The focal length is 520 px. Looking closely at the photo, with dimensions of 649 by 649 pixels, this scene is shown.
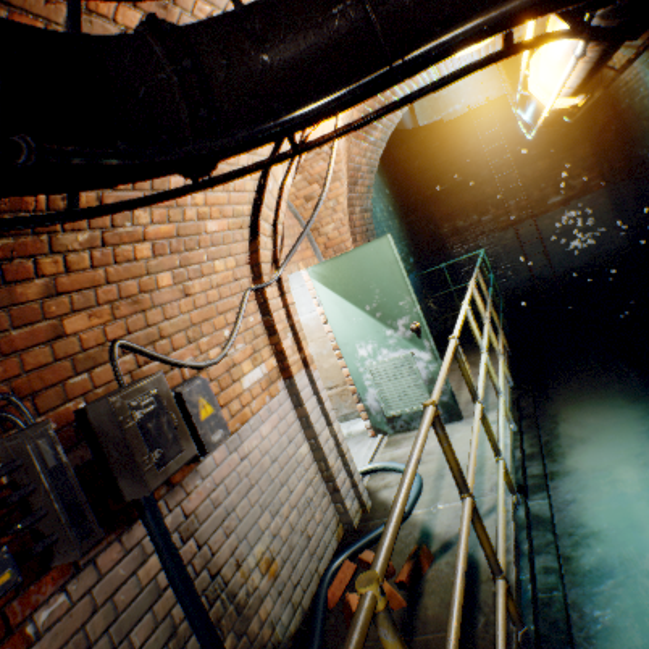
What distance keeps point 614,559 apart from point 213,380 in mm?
3493

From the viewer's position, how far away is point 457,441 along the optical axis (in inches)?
199

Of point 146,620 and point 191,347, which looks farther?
point 191,347

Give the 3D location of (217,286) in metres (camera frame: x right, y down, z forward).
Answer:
(-0.73, -0.27, 3.59)

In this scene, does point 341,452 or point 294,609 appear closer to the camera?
point 294,609

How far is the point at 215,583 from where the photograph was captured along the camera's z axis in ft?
9.47

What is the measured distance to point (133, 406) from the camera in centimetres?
239

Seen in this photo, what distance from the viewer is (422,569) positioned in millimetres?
3394

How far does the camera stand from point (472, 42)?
5.57 ft

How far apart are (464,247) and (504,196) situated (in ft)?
4.71

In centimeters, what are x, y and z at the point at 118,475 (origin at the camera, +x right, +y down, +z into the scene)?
(-91, 66, 238)

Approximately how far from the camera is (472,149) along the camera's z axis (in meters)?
11.1

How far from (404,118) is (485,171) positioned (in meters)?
7.23

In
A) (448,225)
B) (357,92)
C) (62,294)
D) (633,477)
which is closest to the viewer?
(357,92)

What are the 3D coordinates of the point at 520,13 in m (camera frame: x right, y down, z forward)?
(0.65, -1.03, 1.62)

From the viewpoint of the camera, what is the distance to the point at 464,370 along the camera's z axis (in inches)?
146

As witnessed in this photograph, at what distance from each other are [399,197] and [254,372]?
27.8 ft

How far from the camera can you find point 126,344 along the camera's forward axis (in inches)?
105

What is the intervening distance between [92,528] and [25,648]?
0.42m

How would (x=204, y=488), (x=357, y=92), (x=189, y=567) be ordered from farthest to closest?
(x=204, y=488) → (x=189, y=567) → (x=357, y=92)

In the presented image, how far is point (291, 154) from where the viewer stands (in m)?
2.18

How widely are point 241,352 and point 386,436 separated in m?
2.79

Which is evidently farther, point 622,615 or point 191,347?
point 622,615
